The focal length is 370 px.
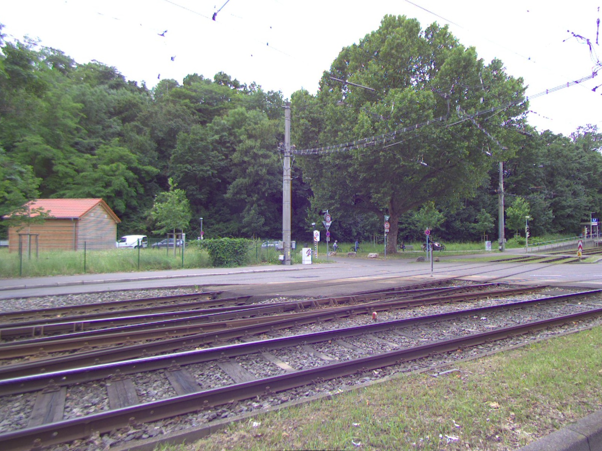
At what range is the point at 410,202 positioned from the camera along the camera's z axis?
36.8 metres

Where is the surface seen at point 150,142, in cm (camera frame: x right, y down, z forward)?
(-2204, -1172, 5538)

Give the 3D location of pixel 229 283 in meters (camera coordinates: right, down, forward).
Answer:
(-2.38, 1.89, 12.50)

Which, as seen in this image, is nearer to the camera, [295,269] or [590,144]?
[295,269]

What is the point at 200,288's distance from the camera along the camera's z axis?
1199 cm

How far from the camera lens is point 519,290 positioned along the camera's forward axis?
12047 millimetres

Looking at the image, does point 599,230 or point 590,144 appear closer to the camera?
point 599,230

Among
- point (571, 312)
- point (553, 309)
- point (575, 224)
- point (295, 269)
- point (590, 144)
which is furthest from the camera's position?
point (590, 144)

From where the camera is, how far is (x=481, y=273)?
52.3ft

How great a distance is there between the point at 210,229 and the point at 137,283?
4033 centimetres

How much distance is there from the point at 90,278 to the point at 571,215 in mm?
73807

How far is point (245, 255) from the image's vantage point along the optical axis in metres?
24.8

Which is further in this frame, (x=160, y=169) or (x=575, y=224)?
(x=575, y=224)

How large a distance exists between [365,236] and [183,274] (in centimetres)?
4427

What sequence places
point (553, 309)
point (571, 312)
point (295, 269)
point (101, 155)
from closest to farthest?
point (571, 312), point (553, 309), point (295, 269), point (101, 155)

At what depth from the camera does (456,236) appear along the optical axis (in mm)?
59921

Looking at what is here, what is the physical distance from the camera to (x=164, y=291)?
444 inches

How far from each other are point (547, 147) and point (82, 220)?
6910 cm

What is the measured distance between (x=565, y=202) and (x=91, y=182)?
241 ft

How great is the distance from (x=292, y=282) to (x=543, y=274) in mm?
11031

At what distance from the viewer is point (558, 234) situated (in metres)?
58.3

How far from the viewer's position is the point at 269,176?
51.0m

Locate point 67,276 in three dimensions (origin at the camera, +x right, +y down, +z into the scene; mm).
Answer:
(-10330, 2184, 16839)
